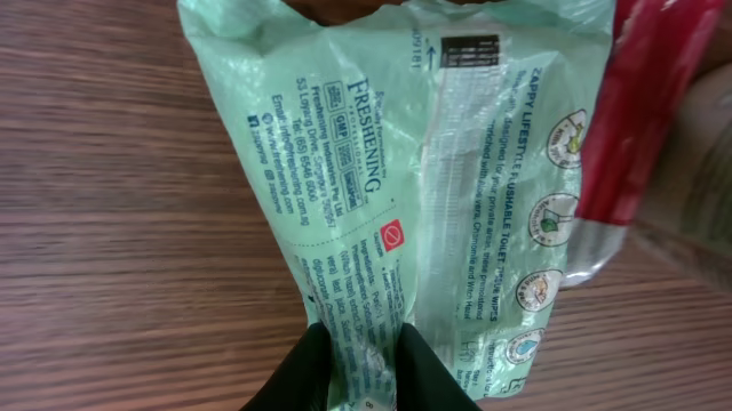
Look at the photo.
Q: how far are the fingertips from the packet at 407,113?
0.058 meters
